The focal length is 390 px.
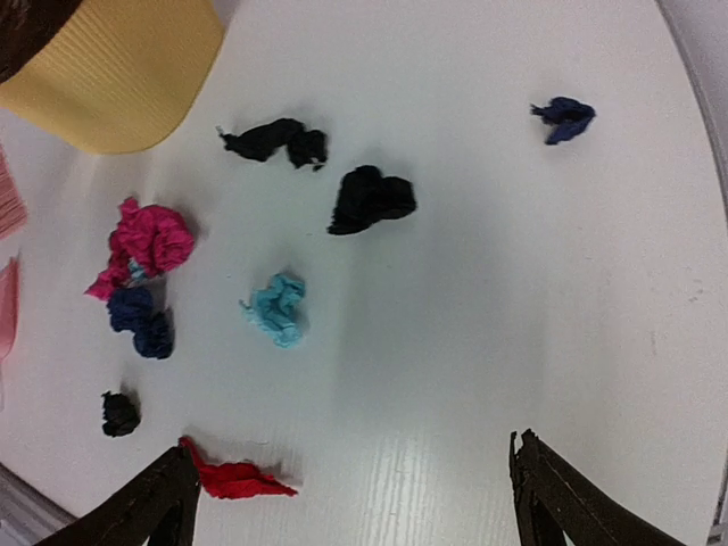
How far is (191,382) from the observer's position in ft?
0.945

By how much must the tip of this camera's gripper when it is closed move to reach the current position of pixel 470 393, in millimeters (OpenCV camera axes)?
(78, 29, 156)

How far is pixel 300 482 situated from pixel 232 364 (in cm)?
10.3

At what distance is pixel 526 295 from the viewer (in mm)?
257

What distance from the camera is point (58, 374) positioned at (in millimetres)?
318

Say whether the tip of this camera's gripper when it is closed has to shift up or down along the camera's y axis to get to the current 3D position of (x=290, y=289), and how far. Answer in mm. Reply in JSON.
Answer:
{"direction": "up", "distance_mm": 41}

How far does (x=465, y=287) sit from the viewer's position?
10.48 inches

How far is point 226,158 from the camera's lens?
33.1 centimetres

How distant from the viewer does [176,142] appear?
350mm

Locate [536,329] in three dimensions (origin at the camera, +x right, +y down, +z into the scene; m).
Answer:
(0.125, 0.039, 0.250)

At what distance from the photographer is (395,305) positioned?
273 mm

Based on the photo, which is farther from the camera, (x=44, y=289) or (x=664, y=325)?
(x=44, y=289)

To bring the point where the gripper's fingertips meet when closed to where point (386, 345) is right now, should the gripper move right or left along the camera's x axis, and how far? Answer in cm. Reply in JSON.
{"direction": "right", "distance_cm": 2.1}

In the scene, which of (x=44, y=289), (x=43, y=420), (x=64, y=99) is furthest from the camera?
(x=44, y=289)

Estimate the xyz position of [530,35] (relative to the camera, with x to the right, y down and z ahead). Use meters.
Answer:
(0.169, -0.231, 0.306)

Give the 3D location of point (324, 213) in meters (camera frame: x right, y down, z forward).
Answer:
(-0.024, -0.047, 0.299)

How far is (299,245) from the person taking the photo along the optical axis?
0.975 feet

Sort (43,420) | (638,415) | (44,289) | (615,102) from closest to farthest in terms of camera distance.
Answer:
1. (638,415)
2. (615,102)
3. (43,420)
4. (44,289)

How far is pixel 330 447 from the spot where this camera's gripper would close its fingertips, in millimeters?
180

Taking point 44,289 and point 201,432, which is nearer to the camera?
point 201,432

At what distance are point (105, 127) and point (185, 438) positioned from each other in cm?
29.5

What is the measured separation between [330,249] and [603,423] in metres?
0.240

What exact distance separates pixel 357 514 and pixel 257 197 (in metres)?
0.259

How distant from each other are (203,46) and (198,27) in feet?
0.070

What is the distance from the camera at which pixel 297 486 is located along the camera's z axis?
0.836ft

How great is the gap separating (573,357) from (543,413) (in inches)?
1.74
